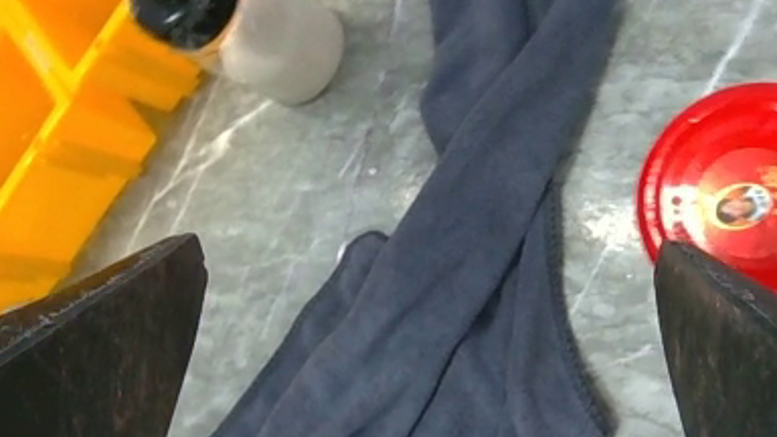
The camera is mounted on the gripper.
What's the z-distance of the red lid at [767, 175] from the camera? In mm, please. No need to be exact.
209
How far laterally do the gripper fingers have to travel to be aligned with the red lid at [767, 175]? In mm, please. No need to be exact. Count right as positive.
88
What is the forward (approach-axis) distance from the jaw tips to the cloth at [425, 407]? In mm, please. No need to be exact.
72
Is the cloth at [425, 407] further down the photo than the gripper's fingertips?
yes
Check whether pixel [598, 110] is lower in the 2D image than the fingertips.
no
